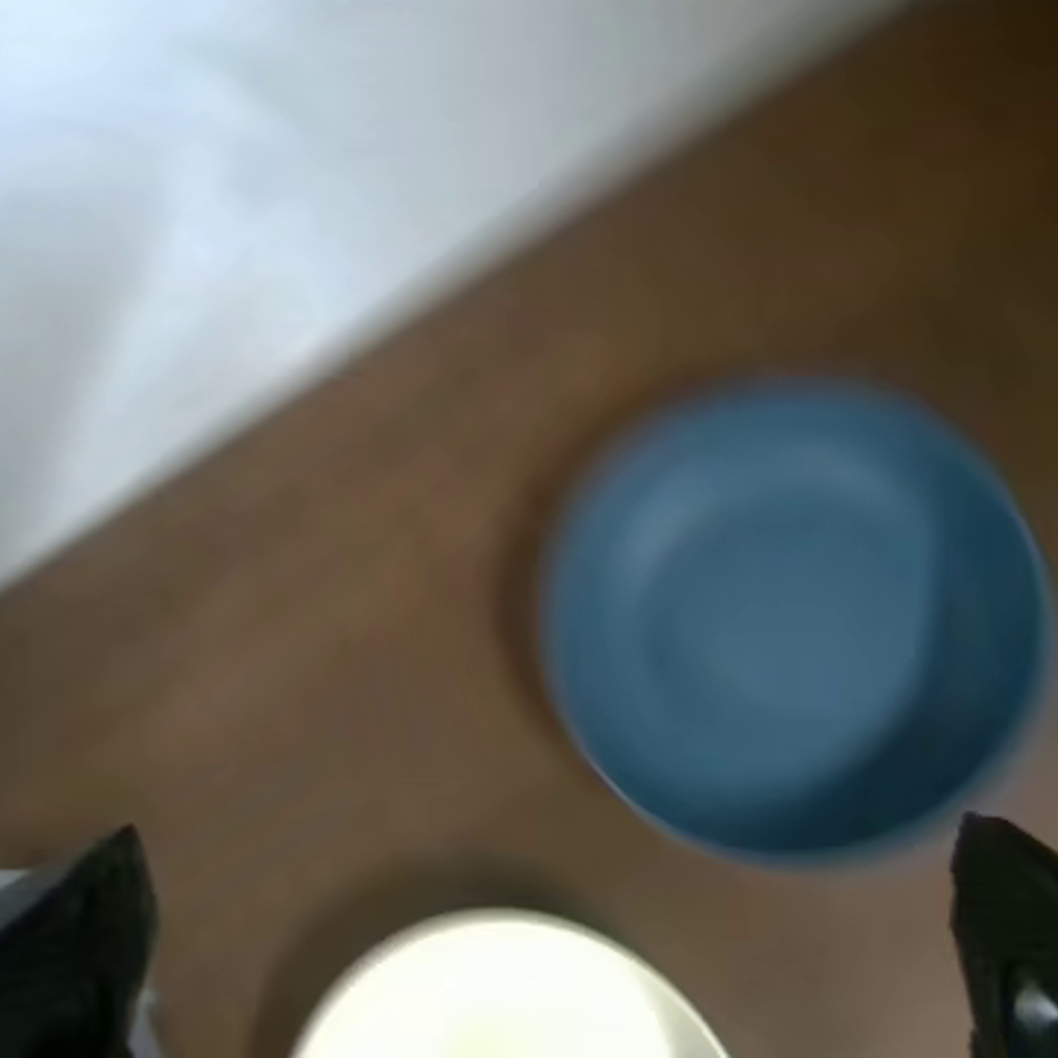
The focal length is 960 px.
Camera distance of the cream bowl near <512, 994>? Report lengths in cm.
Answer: Somewhere near 41.7 centimeters.
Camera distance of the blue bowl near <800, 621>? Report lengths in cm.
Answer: Somewhere near 42.7 centimeters.
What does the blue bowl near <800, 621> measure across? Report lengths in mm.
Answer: Around 199 millimeters across.
